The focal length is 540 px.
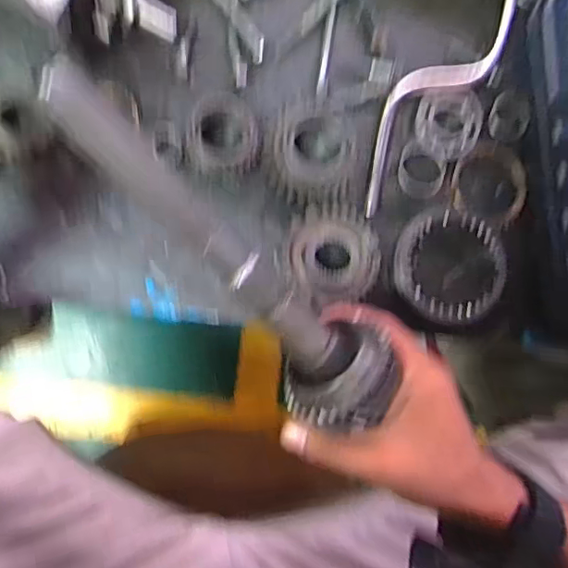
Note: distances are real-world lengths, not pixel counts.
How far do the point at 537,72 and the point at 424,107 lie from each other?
0.083 meters

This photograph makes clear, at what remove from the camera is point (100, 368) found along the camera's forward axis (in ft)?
3.493

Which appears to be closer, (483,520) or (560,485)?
(483,520)

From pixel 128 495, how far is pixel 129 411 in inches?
23.42

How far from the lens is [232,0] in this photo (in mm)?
389

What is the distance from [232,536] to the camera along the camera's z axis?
542mm

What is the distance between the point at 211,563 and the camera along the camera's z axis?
1.713 ft

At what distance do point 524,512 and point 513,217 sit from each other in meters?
0.216

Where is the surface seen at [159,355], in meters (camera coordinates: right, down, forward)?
(-0.254, 0.145, 1.101)

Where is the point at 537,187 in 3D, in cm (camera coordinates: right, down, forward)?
(18.7, -7.2, 40.4)

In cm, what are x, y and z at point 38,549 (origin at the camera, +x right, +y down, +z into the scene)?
(-19.2, 20.7, 42.5)

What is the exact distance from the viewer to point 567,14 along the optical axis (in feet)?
1.200

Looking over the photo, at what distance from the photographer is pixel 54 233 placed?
1.229 ft

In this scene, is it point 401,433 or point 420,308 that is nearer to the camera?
point 401,433

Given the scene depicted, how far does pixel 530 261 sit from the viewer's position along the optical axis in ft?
1.371

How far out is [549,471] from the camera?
424 mm

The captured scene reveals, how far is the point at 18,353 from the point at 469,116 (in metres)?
0.888

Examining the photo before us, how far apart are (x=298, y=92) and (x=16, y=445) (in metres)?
0.342

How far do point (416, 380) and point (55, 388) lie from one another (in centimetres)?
88.8

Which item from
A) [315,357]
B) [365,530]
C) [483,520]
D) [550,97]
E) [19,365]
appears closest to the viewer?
[315,357]

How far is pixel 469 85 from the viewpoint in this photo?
404 mm

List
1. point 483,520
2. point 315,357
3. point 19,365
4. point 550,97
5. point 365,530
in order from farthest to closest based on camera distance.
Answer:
point 19,365 → point 365,530 → point 550,97 → point 483,520 → point 315,357

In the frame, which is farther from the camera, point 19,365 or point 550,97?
point 19,365
